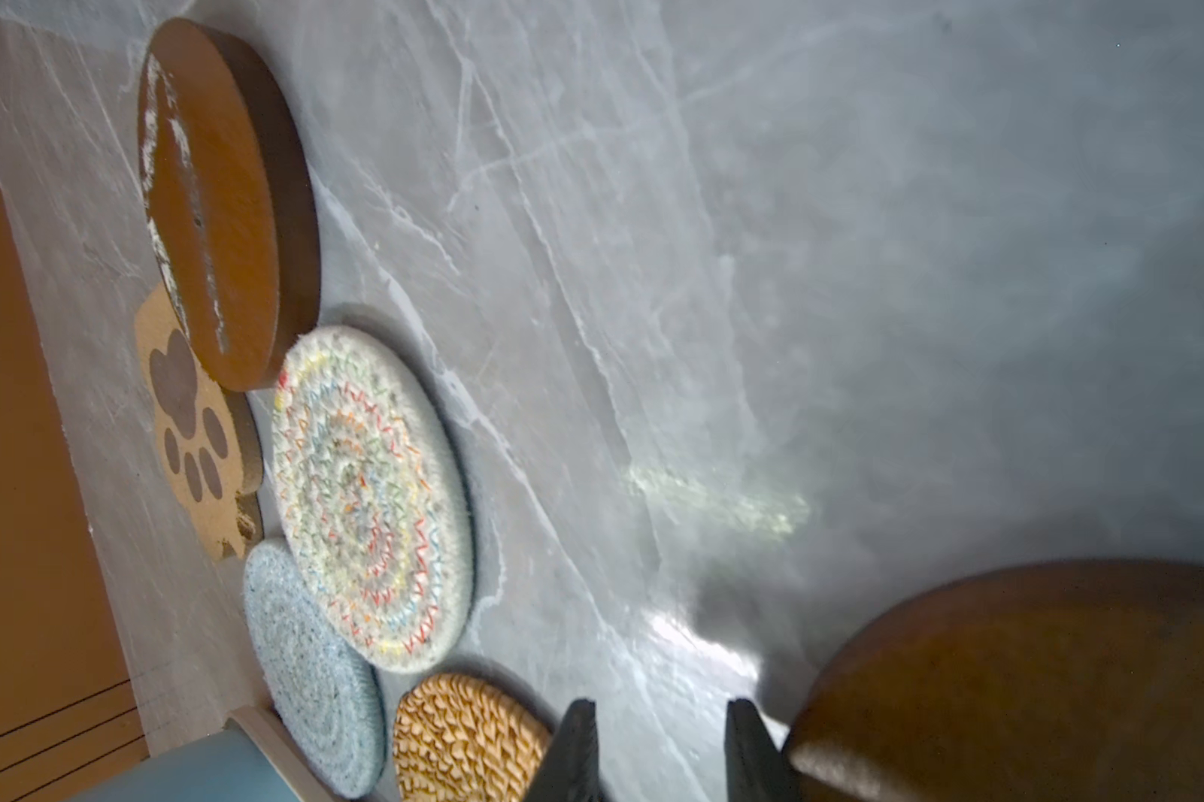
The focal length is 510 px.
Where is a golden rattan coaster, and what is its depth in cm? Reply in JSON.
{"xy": [469, 746], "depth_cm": 15.5}
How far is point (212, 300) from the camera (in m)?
0.178
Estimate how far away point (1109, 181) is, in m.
0.059
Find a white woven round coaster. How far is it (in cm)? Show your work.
Location: (364, 461)
Endpoints: (331, 326), (410, 672)
Span in the image = sqrt((410 - 331)^2 + (672 - 326)^2) = 355 px
True span: about 10.1 cm
Depth = focal length * true span / span in the image = 510 * 10.1 / 355 = 14.5 cm
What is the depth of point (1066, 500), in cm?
6.7
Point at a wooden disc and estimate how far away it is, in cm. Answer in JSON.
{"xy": [223, 164], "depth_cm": 15.5}
